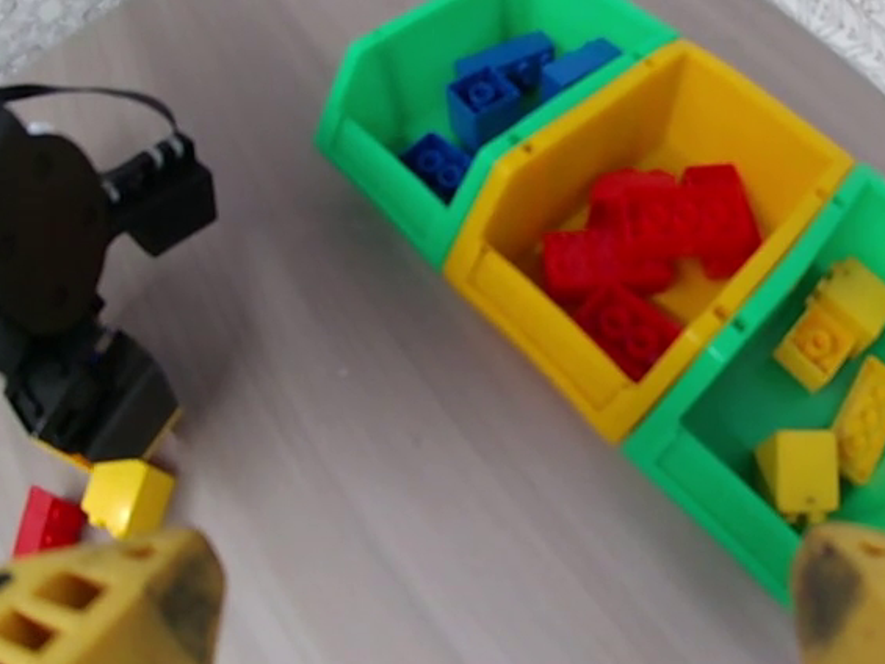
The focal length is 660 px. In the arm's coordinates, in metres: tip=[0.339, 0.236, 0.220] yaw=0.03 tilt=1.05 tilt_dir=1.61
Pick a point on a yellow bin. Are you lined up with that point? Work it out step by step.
Yellow bin: pixel (520, 313)
Where the gripper would land, going straight down: (530, 611)
Offset right in the picture ≈ -0.003 m
Offset up in the picture ≈ 0.133 m
Picture right, in the arm's axes = (cos(yaw), sin(yaw)) = (cos(0.03), sin(0.03)) = (1.000, 0.030)
Picture up, in the arm's axes = (-sin(yaw), cos(yaw)) = (-0.030, 1.000)
Move = offset right * picture right + offset up * picture up = -0.003 * (1.000, 0.030) + 0.133 * (-0.030, 1.000) = (-0.007, 0.133) m
Target = tip + move = (0.339, 0.236) + (-0.007, 0.133) = (0.332, 0.369) m
Distance to move = sqrt((-0.007)^2 + 0.133^2) = 0.133 m
Lined up (within 0.02 m)? 0.133 >= 0.02, so no
